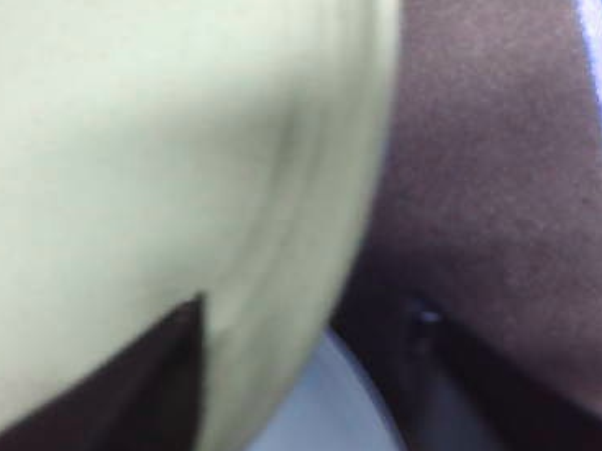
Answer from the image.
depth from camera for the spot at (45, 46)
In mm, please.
Somewhere near 162 millimeters.

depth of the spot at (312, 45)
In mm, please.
Maybe 130 millimeters.

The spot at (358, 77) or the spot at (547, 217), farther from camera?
That would be the spot at (547, 217).

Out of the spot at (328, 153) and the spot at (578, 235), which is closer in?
Going with the spot at (328, 153).

